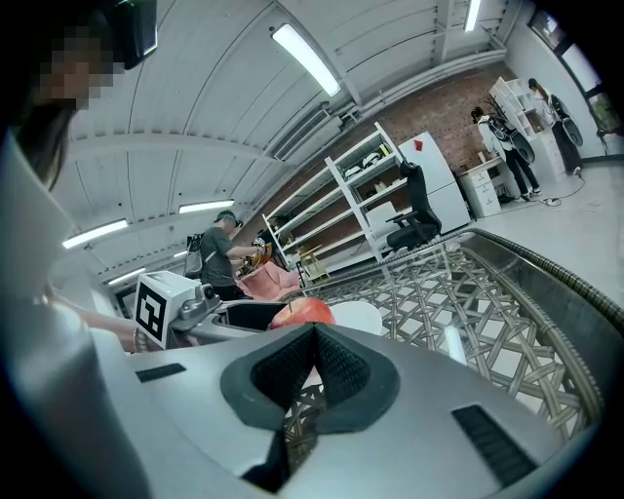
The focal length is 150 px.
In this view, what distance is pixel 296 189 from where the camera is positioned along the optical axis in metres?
3.484

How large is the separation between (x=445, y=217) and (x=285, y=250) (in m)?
3.267

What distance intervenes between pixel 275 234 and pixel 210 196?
1797mm

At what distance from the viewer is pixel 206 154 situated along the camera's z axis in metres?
1.819

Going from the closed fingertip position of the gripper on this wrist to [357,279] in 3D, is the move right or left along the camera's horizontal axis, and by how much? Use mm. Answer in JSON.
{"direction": "right", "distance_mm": 123}

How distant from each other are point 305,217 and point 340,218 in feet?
2.864

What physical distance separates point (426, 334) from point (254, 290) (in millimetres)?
1989

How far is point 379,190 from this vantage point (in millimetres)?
2168

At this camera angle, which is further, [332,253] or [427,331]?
[332,253]

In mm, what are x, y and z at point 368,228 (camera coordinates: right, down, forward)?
(874, -361, 2276)

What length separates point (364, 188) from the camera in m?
2.686

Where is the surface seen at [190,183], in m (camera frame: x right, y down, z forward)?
(-2.325, -1.273, 2.163)

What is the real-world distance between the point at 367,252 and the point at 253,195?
3.401 metres

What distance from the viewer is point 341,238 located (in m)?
3.212

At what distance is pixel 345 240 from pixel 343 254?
695 mm

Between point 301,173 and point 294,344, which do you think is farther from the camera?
point 301,173

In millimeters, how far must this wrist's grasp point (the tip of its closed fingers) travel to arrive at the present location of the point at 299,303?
68

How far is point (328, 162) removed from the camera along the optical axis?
228.9cm

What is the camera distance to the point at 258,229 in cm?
454.6

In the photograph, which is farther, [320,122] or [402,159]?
[320,122]

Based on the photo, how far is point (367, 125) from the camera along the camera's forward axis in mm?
2296

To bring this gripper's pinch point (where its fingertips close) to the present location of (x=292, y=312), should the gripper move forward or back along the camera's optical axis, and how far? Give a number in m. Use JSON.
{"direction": "forward", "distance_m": 0.056}

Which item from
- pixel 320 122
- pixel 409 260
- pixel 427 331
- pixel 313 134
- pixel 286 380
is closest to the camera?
pixel 286 380

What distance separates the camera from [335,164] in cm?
227.4

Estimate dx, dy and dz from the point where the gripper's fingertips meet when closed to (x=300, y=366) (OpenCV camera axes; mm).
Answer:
(-2, 27, -20)

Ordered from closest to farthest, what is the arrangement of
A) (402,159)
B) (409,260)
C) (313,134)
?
(409,260), (402,159), (313,134)

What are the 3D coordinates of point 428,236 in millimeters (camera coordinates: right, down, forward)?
(1140, -146, 1246)
